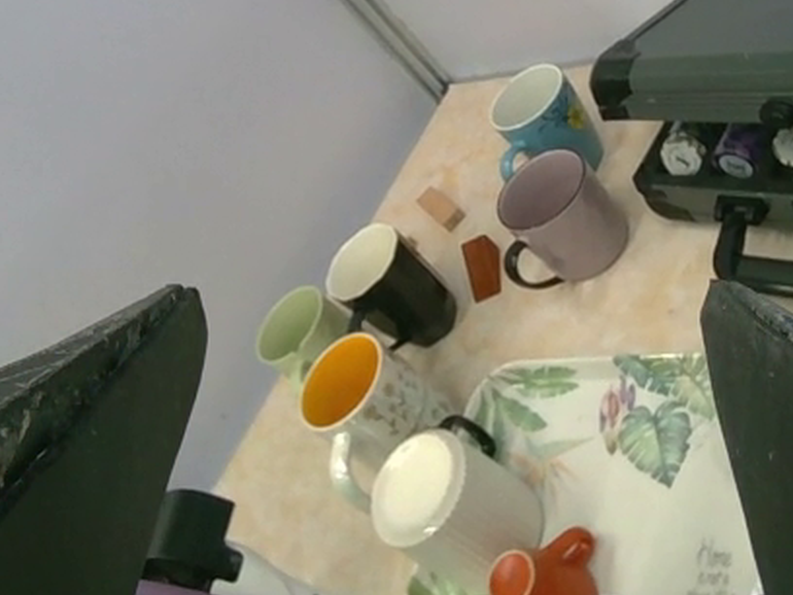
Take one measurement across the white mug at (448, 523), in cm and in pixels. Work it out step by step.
Actual size ≈ 8.2 cm
Endpoints: (423, 564), (490, 457)
Size in the image = sqrt((490 - 423)^2 + (564 - 457)^2) = 126 px
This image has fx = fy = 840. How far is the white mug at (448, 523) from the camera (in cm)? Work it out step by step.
Distance from the camera = focal length * actual size / size in the image = 840 * 8.2 / 126 = 54.7 cm
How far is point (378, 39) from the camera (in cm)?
111.3
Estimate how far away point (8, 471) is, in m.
0.084
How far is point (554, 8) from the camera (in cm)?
95.4
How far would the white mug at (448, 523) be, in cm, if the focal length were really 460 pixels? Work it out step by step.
Distance from the camera = focal length * actual size / size in the image = 460 * 8.2 / 126 = 29.9 cm
